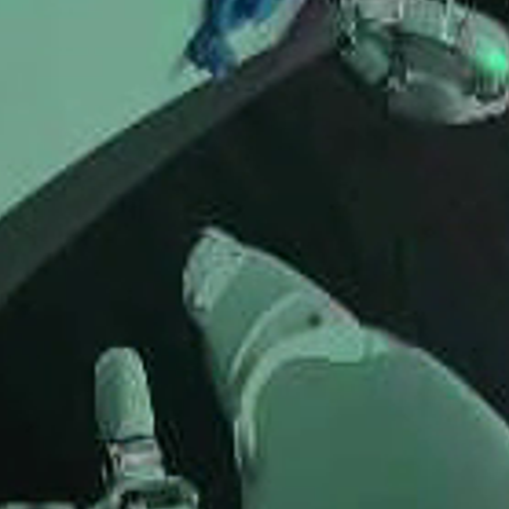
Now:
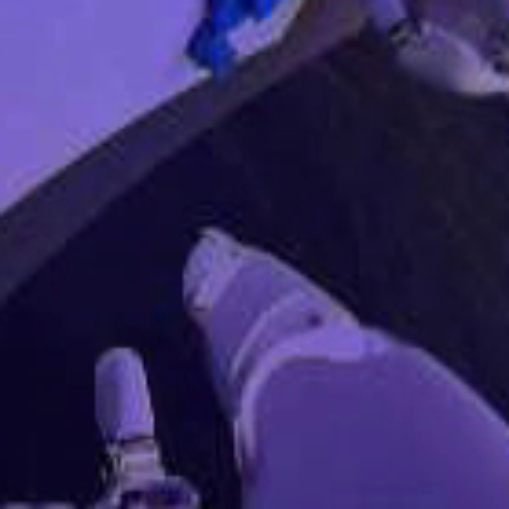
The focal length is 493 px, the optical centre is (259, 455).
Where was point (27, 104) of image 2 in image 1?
[30, 106]
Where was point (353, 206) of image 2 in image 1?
[352, 208]
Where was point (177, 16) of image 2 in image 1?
[177, 19]
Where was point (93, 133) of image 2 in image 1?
[95, 135]
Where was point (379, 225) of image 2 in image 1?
[377, 226]
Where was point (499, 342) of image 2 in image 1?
[498, 343]
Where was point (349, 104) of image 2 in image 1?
[348, 106]
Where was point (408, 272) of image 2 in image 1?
[407, 273]
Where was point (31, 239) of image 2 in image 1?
[33, 240]
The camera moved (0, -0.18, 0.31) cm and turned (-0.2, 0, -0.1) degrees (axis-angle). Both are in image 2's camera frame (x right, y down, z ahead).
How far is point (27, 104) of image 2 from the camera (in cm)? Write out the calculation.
Match in image 1: (30, 106)
Lens distortion: too large to triangulate
Estimated depth: about 14.8 cm
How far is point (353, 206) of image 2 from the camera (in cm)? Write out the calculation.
Match in image 1: (352, 208)
Lens distortion: too large to triangulate
Estimated depth: about 116.6 cm
